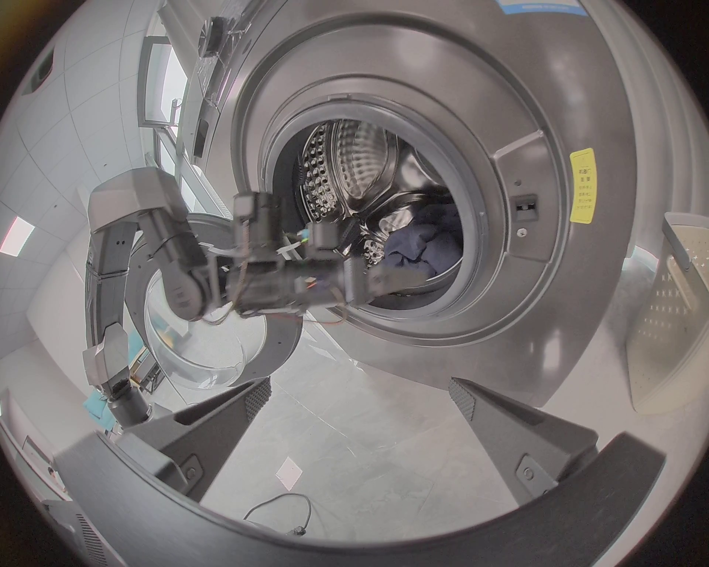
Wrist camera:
Does point (254,210) appear closer to the camera than point (322,416) in this picture? Return a boolean.

true

how far away is point (484,138) from the camera in this shot

9.9 centimeters

What distance is point (417,229) from the camera at?

34.8 centimeters

